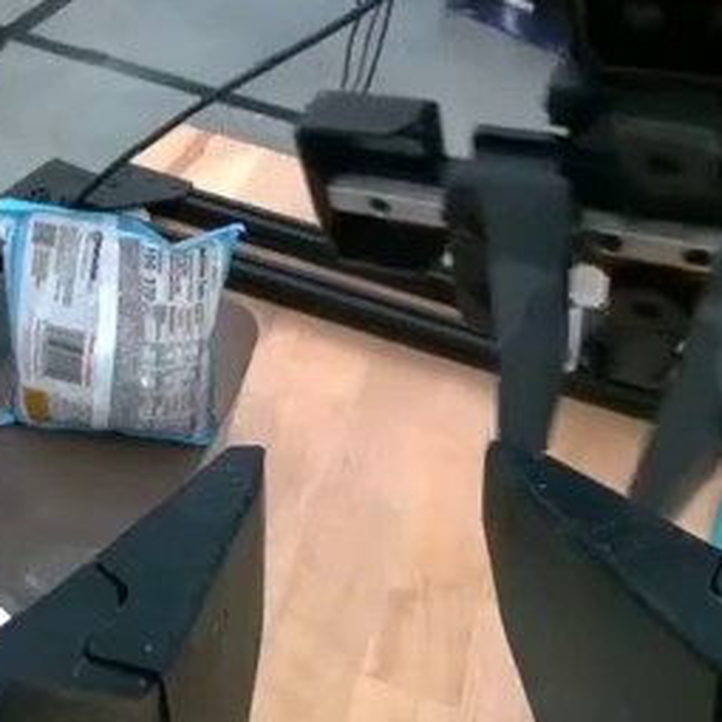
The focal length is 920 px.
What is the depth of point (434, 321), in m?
0.60
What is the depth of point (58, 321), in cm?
45.2
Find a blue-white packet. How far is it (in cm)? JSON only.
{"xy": [111, 324], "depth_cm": 45.1}
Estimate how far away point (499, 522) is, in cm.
9.8
